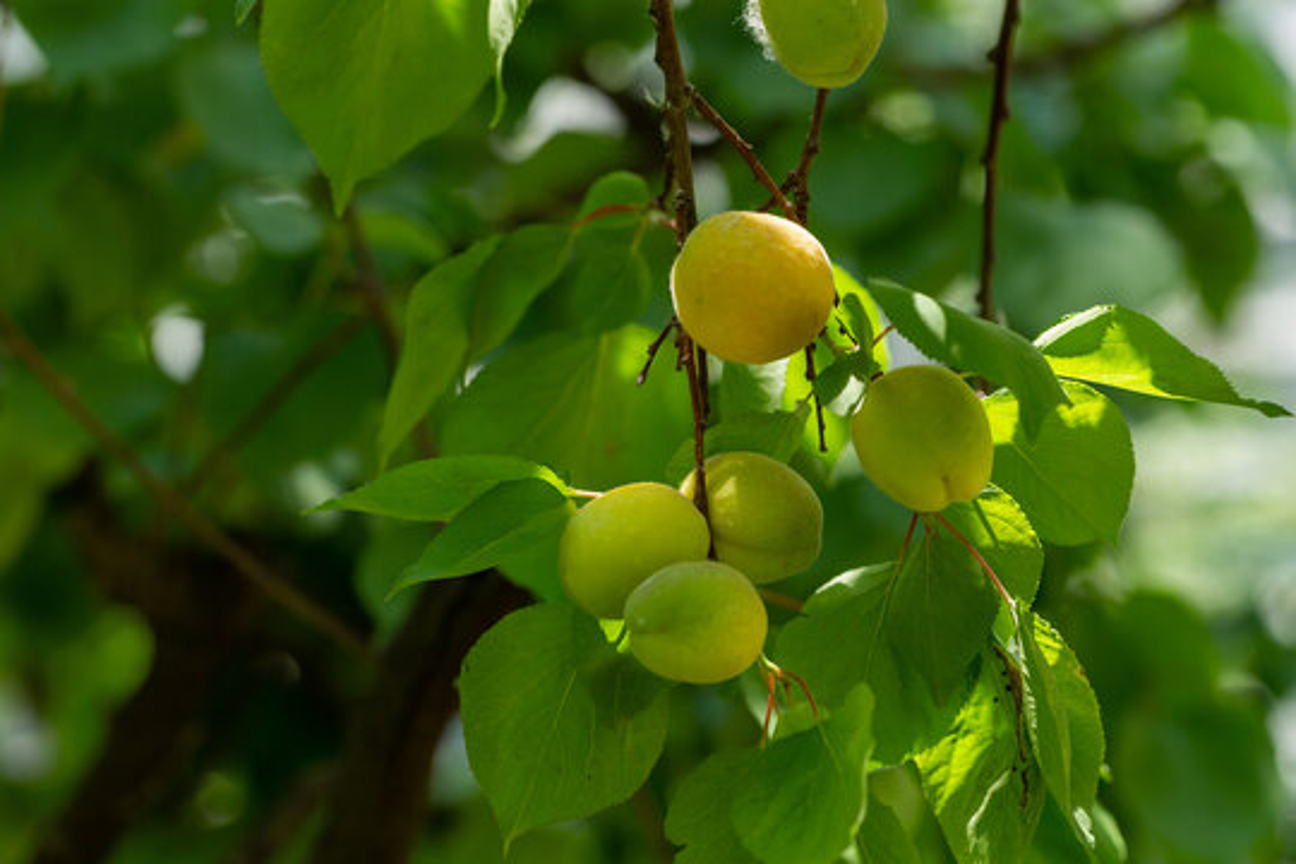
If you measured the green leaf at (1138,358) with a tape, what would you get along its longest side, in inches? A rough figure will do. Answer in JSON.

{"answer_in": 3}

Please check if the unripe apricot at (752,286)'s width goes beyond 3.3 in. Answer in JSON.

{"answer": false}

